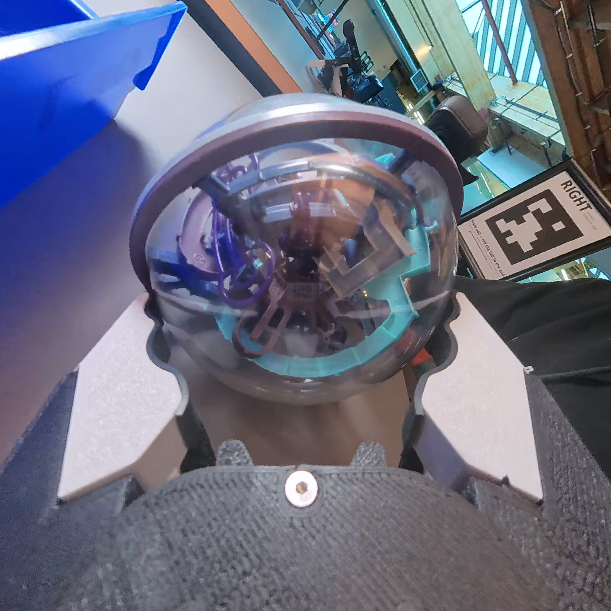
Say the depth of point (x=383, y=25). Give it in mm. Return JSON.
Answer:
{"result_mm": 4944}
How far away from the viewer does point (x=505, y=254) sit? Give it in mm. Return JSON.
Answer:
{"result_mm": 739}
How far does point (x=290, y=349) lie from the point of view of this shot? Give it in mm. Return JSON.
Answer:
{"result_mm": 114}
How far away does point (x=19, y=213) sit from the point where this was shot? Give it in mm. Return JSON.
Answer:
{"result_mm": 143}
